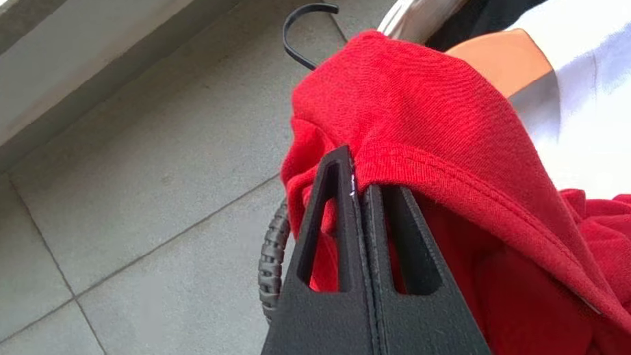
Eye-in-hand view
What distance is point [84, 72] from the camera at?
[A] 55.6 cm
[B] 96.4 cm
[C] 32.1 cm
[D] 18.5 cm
[A]

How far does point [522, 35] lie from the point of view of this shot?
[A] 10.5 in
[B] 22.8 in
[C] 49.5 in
[A]

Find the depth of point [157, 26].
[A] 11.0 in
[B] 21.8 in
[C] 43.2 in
[B]

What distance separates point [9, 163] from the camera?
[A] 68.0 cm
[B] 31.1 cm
[A]

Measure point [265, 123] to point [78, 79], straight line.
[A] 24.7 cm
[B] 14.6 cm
[A]

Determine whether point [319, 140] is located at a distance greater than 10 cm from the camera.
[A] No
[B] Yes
[B]

